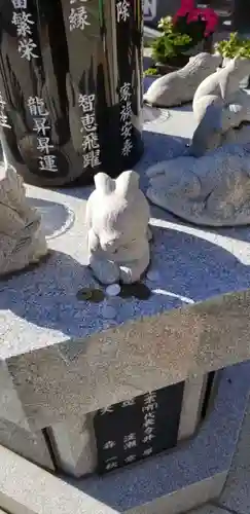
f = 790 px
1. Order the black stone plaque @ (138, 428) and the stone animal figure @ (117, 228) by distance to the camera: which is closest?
The stone animal figure is nearer.
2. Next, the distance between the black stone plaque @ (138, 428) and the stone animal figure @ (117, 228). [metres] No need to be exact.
They're about 0.5 meters apart.
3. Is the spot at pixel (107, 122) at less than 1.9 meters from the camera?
yes
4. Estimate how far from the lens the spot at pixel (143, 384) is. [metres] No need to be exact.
1.2 meters or so.
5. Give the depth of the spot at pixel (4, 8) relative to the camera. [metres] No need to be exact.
Depth: 1.1 meters.
